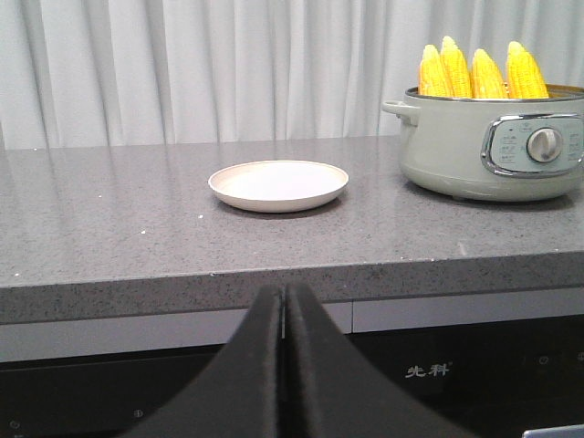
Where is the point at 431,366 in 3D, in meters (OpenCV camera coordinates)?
(0.166, 0.185, 0.509)

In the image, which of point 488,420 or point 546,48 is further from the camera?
point 546,48

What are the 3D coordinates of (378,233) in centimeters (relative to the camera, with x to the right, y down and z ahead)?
(11.0, 3.7, 51.8)

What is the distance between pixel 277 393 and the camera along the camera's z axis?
0.258ft

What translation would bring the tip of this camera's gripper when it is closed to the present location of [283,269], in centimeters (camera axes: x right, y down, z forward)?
(0.1, 3.8, 32.4)

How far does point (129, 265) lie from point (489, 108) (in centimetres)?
44.2

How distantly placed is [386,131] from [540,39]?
1.323 feet

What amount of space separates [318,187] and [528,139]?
273 millimetres

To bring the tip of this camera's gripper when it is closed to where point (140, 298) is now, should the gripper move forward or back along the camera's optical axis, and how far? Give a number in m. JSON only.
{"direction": "forward", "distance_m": 0.321}

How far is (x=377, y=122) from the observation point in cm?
106.8

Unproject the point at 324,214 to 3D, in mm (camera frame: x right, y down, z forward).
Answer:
(54, 18, 575)

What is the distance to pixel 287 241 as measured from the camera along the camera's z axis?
0.504m

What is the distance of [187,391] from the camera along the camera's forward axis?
0.072m

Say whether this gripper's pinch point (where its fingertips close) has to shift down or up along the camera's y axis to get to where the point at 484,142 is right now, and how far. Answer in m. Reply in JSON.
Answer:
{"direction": "up", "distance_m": 0.099}

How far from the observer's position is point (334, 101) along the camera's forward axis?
1050 millimetres

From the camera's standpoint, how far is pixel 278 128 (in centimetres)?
105.8

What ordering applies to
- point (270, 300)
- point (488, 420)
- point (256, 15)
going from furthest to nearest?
point (256, 15) > point (488, 420) > point (270, 300)

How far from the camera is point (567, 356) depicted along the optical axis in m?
0.522

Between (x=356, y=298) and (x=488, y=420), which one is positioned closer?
(x=356, y=298)

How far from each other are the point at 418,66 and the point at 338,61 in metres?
0.178

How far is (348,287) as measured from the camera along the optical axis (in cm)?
45.7

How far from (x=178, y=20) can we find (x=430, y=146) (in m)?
0.627

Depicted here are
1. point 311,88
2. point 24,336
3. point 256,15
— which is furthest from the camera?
point 311,88

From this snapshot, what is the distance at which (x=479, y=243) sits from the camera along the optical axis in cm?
48.6

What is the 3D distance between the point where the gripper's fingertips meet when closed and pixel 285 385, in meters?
0.018

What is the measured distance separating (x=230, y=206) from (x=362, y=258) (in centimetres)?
22.4

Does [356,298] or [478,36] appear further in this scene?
[478,36]
